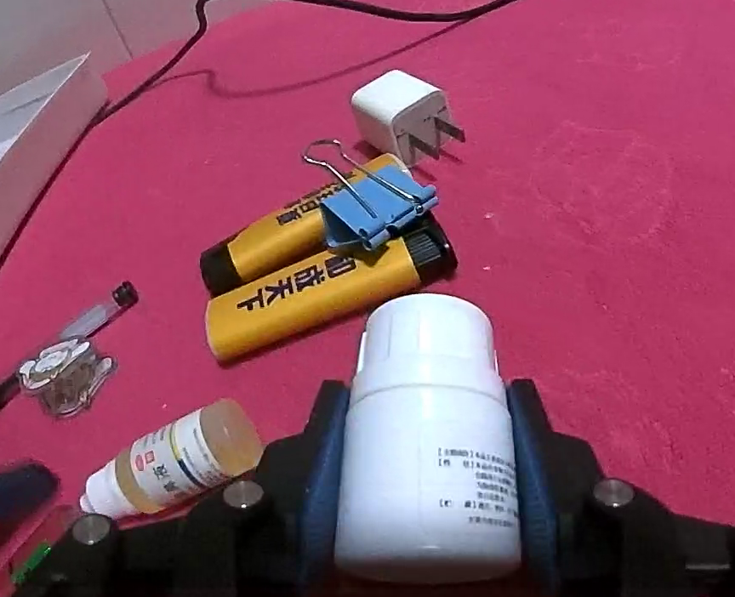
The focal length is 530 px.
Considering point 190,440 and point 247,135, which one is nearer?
point 190,440

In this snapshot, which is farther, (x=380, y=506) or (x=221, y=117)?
(x=221, y=117)

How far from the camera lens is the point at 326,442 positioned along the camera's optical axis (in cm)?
9.8

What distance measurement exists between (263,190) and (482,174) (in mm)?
91

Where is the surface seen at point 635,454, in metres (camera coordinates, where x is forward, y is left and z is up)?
(0.109, -0.062, -0.038)

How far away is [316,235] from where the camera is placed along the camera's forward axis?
0.561ft

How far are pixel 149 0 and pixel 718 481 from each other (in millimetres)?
473

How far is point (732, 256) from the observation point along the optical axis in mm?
128

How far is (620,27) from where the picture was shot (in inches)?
8.55

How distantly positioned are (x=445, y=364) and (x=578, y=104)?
0.143 meters

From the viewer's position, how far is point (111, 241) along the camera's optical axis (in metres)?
0.226

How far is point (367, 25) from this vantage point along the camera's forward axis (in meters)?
0.289

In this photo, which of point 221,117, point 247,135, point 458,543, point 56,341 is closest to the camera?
point 458,543

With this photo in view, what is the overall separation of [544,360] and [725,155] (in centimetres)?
10.6

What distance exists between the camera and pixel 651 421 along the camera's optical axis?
0.112 m

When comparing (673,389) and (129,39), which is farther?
(129,39)

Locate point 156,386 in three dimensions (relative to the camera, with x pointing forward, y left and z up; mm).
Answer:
(166, 72, -30)

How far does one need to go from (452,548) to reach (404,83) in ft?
0.524

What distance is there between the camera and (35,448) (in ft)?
0.542

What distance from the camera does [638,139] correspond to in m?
0.168

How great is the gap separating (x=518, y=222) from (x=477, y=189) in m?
0.022

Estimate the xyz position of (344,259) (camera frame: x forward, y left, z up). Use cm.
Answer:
(15.5, 0.7, 1.1)

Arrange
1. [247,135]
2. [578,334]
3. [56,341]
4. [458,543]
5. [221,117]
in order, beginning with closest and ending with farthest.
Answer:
[458,543]
[578,334]
[56,341]
[247,135]
[221,117]
